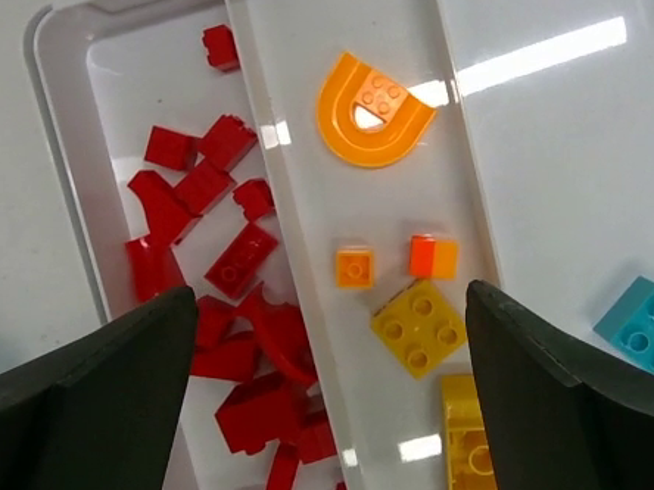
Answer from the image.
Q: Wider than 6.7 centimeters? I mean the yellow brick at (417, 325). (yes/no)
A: no
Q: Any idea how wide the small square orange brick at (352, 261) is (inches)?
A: 0.6 inches
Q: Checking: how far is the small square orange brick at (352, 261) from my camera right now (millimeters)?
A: 255 millimeters
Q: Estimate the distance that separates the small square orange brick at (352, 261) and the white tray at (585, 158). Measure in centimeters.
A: 11.0 centimeters
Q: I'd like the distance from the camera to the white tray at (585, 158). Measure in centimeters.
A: 25.1 centimeters
